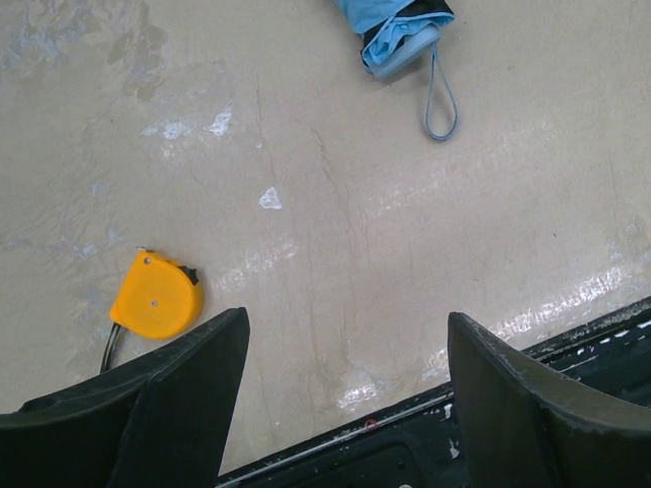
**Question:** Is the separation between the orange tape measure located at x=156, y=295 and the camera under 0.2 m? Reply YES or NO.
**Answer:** NO

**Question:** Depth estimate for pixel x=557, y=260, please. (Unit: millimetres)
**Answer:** I'd say 320 mm.

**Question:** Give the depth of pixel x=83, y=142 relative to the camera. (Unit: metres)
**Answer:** About 0.35 m from the camera.

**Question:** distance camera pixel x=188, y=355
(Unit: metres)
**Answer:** About 0.10 m.

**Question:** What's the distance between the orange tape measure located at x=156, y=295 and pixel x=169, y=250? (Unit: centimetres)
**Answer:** Roughly 4 cm.

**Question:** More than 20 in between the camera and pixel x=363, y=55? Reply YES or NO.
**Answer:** NO

